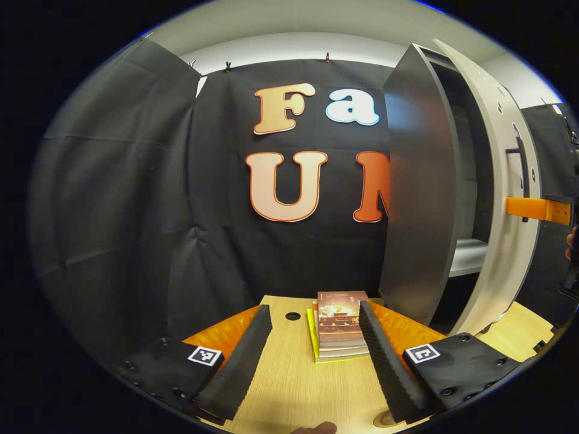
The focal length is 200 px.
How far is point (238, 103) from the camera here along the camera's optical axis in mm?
763

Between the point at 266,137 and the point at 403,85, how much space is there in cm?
58.4

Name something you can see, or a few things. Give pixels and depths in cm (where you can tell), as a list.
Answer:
- cabinet [418, 199]: 37.4 cm
- desk [294, 386]

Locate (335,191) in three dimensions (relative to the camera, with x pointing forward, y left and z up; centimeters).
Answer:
(73.6, -17.6, 11.1)

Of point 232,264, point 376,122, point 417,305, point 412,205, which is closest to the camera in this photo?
point 417,305

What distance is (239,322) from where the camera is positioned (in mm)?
116

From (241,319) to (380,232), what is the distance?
72.1 centimetres

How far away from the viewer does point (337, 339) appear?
370mm

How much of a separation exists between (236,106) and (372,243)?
3.058ft

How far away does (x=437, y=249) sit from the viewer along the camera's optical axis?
0.28 meters

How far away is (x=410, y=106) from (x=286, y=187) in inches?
22.15

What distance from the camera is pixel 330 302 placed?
0.56 meters

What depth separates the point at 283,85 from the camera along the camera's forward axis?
2.447ft

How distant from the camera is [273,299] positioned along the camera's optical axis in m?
0.78

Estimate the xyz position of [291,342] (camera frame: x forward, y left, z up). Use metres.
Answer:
(0.488, 0.010, -0.437)

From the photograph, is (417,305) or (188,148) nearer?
(417,305)

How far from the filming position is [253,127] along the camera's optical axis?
2.542 ft
